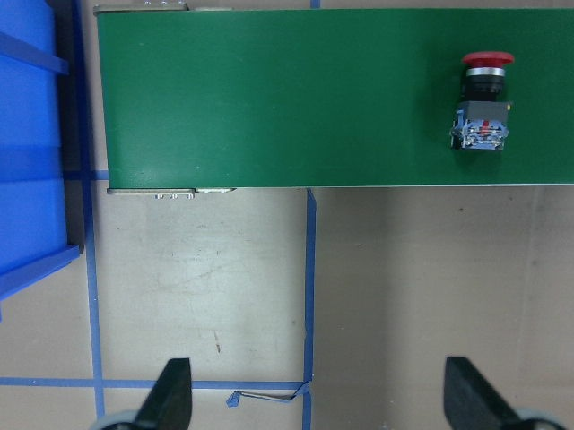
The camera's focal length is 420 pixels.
Operator: distance from camera to the surface at (362, 401)? Report lengths in cm. Just the number.
Robot: 48.2
Operator: Please compare the surface at (109, 327) and the surface at (310, 170) and say which is nearer to the camera.
Robot: surface at (310, 170)
Operator: Estimate the camera's range to the surface at (247, 278). Report lengths in cm. Just the number.
Robot: 46.1
Operator: What's the straight distance from the surface at (362, 401) over to the surface at (301, 136)? Report lengths in cm. Just the number.
Robot: 31.7
